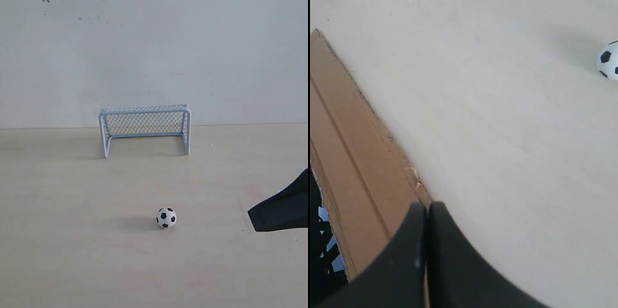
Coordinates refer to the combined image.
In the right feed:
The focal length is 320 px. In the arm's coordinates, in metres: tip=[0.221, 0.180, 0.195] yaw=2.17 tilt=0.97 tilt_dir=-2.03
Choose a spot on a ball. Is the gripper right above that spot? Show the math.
Ball: at (617, 61)
Going straight down, the gripper lands at: (565, 264)
Offset right in the picture ≈ 0.078 m
Offset up in the picture ≈ 0.164 m
Picture right, in the arm's axes = (cos(yaw), sin(yaw)) = (cos(2.17), sin(2.17)) = (-0.564, 0.826)
Picture up, in the arm's axes = (-sin(yaw), cos(yaw)) = (-0.826, -0.564)
Move = offset right * picture right + offset up * picture up = 0.078 * (-0.564, 0.826) + 0.164 * (-0.826, -0.564) = (-0.179, -0.028) m
Target = tip + move = (0.221, 0.180) + (-0.179, -0.028) = (0.042, 0.152) m
Distance to move = sqrt((-0.179)^2 + (-0.028)^2) = 0.181 m
Lined up (within 0.02 m)? 0.181 >= 0.02, so no
